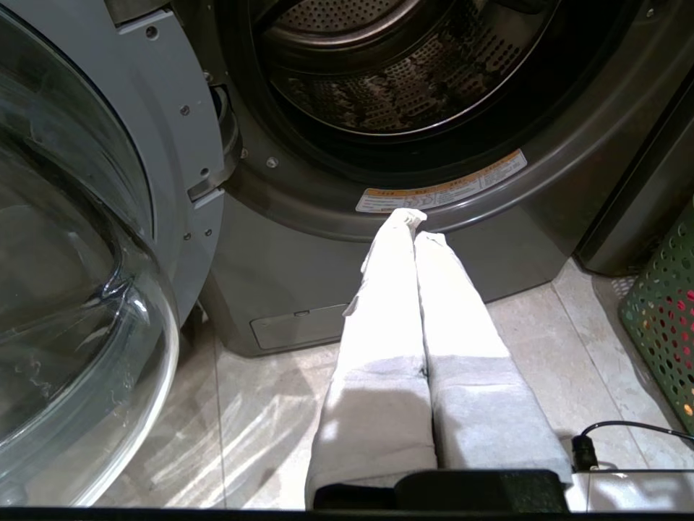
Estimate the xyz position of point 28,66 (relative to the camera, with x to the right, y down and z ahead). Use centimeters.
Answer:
(-18.4, -11.2, 28.0)

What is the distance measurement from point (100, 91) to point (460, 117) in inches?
19.71

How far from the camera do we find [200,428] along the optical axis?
2.649 ft

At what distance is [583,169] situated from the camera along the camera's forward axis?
2.142 ft

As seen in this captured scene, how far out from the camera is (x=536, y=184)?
65.7cm

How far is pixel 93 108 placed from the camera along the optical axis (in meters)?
0.315

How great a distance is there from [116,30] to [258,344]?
0.618m

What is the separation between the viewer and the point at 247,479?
761mm

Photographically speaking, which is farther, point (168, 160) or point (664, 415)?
point (664, 415)

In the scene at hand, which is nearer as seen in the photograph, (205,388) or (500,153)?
(500,153)

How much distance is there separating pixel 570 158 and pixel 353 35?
53.1 centimetres

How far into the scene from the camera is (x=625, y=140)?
0.628 m

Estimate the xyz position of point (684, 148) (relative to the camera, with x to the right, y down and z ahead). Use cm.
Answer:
(50.3, -16.7, 67.6)

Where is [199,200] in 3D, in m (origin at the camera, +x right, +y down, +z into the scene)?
(-0.133, -0.053, 0.428)

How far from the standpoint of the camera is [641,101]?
582mm

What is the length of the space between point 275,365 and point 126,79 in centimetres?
63.6

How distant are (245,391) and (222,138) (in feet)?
1.758

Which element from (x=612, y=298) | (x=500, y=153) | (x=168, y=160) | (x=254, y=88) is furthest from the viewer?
(x=612, y=298)

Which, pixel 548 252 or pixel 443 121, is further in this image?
pixel 548 252

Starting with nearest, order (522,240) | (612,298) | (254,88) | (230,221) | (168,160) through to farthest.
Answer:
(168,160) → (254,88) → (230,221) → (522,240) → (612,298)

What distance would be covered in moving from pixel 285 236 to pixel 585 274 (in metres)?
0.688

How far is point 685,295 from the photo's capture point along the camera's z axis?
2.319ft

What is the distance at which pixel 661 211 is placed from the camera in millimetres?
787
